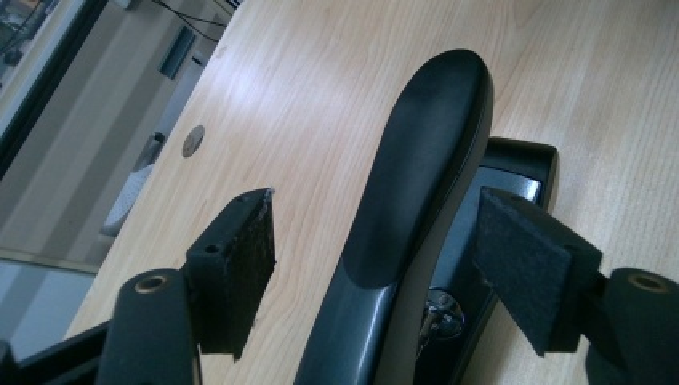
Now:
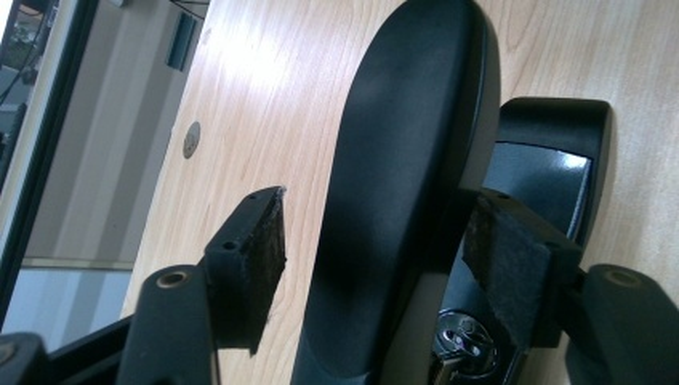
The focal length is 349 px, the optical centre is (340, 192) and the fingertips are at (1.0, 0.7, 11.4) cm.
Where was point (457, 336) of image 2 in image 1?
[434, 306]
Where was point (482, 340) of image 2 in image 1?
[454, 311]
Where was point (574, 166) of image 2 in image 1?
[530, 186]
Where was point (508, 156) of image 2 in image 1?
[485, 176]
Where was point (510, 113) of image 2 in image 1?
[490, 146]
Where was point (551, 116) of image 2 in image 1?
[517, 152]
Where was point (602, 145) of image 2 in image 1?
[550, 174]
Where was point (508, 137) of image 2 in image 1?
[486, 163]
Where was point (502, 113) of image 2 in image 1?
[488, 142]
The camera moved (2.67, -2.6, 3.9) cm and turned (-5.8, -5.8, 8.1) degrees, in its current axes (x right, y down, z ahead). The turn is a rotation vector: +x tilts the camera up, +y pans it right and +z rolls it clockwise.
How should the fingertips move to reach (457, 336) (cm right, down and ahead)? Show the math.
Match in image 1: (434, 306)
Lens distortion: small
Corrected for the turn = (434, 306) rotated by (5.8, 5.8, -8.1) degrees = (483, 255)
Shift in y = 255 − 336 = -81 px
Pixels from centre = 255 − 192 = 63 px
Depth = (focal length × move down − pixels from centre × move ahead) / shift = (349 × (-2.6) − 63 × 3.9) / (-81) = (-907.4 − 245.7) / (-81) = -1153.1 / (-81) = 14.2 cm
Right of the camera = (x − centre x) × depth / focal length = (457 − 340) × 14.2 / 349 = 4.8 cm
Down from the camera = (y − centre y) × depth / focal length = (336 − 192) × 14.2 / 349 = 5.9 cm
Offset = (right, down, depth) − fingertips = (4.8, 5.9, 14.2) − (1.0, 0.7, 11.4) = (3.8, 5.2, 2.8) cm
If I closed now, would that point be between the fingertips? no
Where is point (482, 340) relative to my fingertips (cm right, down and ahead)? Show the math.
Match in image 1: (454, 311)
Lens distortion: small
Corrected for the turn = (454, 311) rotated by (5.8, 5.8, -8.1) degrees = (504, 257)
Shift in y = 257 − 340 = -83 px
Pixels from centre = 257 − 192 = 65 px
Depth = (focal length × move down − pixels from centre × move ahead) / shift = (349 × (-2.6) − 65 × 3.9) / (-83) = (-907.4 − 253.5) / (-83) = -1160.9 / (-83) = 14.0 cm
Right of the camera = (x − centre x) × depth / focal length = (482 − 340) × 14.0 / 349 = 5.7 cm
Down from the camera = (y − centre y) × depth / focal length = (340 − 192) × 14.0 / 349 = 5.9 cm
Offset = (right, down, depth) − fingertips = (5.7, 5.9, 14.0) − (1.0, 0.7, 11.4) = (4.7, 5.2, 2.6) cm
If I closed now, would that point be between the fingertips? no
